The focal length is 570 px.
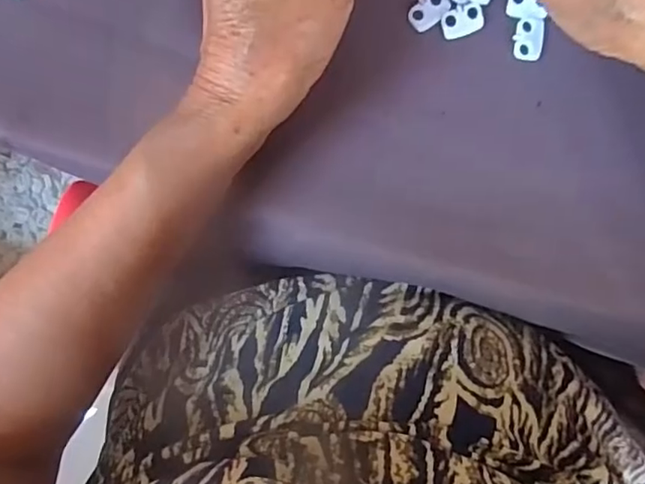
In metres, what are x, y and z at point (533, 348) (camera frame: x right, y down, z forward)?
(0.107, 0.056, 0.303)

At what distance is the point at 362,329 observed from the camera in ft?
0.922

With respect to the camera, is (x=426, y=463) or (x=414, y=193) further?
(x=414, y=193)

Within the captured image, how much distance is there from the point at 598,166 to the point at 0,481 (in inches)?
12.04

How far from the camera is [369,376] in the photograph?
26.3 cm

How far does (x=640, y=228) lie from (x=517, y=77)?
0.088m

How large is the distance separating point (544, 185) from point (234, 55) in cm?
15.8

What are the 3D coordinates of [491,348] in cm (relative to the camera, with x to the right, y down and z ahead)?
(8.1, 5.3, 28.5)

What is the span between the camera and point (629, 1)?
22.2 centimetres

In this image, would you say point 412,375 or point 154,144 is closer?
point 154,144

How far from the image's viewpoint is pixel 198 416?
0.899 ft

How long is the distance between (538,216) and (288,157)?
122mm

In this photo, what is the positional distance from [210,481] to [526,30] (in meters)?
0.241

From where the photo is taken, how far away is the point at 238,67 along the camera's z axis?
0.224 meters

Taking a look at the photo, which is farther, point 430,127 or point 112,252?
point 430,127

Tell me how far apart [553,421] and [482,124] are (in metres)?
0.144

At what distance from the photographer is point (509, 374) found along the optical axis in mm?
279

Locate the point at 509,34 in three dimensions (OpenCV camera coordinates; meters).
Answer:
(0.084, -0.093, 0.285)

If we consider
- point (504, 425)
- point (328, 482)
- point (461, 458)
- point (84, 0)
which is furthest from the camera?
point (84, 0)

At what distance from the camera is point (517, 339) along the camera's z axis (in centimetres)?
29.9

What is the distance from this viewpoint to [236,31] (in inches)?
8.74

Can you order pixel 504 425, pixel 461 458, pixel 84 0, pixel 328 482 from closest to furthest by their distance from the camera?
pixel 328 482, pixel 461 458, pixel 504 425, pixel 84 0

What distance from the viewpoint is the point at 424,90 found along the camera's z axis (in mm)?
288
